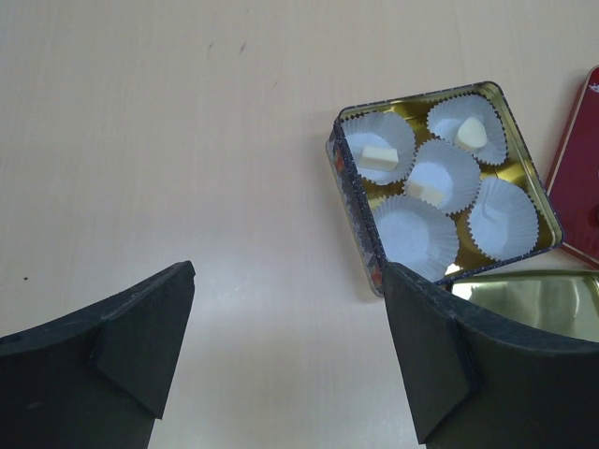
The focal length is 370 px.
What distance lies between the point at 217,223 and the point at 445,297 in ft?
0.869

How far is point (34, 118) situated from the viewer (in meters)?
0.341

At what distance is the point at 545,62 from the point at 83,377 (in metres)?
0.539

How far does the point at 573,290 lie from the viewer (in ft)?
1.188

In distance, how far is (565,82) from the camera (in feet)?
1.400

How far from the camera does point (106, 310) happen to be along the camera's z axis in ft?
0.310

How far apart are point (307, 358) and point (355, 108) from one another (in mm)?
225

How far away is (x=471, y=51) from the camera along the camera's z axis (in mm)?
421

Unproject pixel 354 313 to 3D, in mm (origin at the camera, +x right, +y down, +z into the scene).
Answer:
(47, 76, 333)

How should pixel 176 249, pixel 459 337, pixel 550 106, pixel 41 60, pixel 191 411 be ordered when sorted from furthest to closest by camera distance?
pixel 550 106 → pixel 41 60 → pixel 176 249 → pixel 191 411 → pixel 459 337

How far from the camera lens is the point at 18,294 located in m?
0.303

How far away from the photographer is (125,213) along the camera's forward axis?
33.0 centimetres

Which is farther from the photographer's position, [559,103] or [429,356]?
[559,103]

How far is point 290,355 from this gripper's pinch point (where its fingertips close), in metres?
0.192

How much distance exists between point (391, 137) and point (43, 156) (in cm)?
32.6

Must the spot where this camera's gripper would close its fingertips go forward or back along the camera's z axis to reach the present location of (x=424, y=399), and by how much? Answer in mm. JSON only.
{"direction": "back", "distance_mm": 45}

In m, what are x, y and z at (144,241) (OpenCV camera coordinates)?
(-0.141, 0.011, 0.326)

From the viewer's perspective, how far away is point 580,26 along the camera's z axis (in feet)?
1.478

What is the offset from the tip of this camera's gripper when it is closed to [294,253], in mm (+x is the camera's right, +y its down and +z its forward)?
(-1, 5, 190)

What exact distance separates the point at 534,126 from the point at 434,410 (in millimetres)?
417

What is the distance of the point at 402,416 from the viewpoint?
0.316 meters

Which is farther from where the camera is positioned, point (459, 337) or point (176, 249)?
point (176, 249)

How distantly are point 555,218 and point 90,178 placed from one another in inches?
16.80

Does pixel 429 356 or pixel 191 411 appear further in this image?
pixel 191 411

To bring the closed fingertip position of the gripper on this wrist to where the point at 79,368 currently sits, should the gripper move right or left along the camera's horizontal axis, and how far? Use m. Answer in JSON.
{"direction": "left", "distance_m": 0.040}

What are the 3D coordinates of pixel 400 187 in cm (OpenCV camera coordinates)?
(9.0, -3.9, 33.7)

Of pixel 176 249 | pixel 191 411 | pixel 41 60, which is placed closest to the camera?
pixel 191 411
